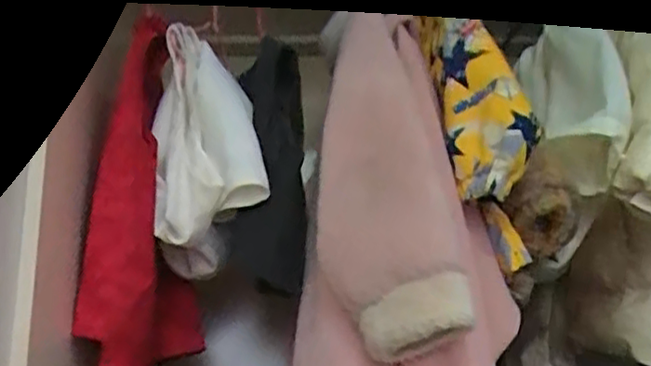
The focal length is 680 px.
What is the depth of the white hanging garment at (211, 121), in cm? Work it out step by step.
Opposite edges: (180, 23), (187, 246)
Real size: about 29.6 cm
Size in pixels = sqrt((187 - 180)^2 + (246 - 23)^2) = 223 px
Distance = focal length * real size / size in pixels = 680 * 29.6 / 223 = 90.3 cm
